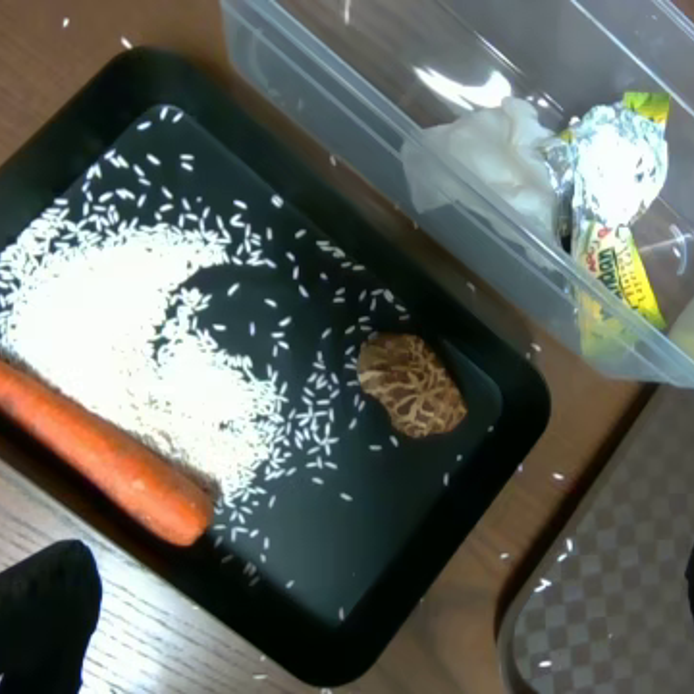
Prompt: Is the white tissue at <492, 137> left or right of the robot hand?
[a] left
[b] right
Response: [b]

Prompt: From where this photo was taken, how far away is the white tissue at <492, 137>?
[a] 0.678 metres
[b] 1.346 metres
[c] 0.342 metres
Response: [c]

